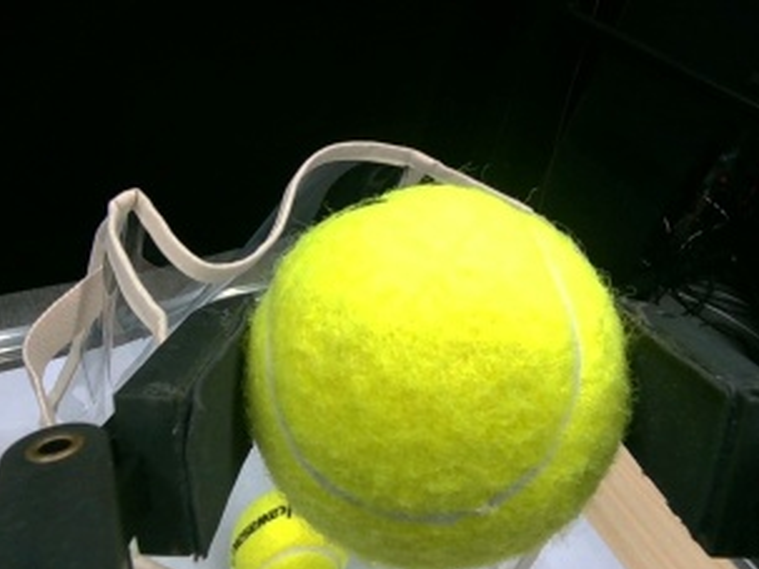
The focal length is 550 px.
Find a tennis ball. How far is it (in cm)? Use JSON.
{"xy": [439, 372], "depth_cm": 5.9}
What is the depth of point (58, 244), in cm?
117.5
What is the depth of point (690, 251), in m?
1.735
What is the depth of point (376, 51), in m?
1.141
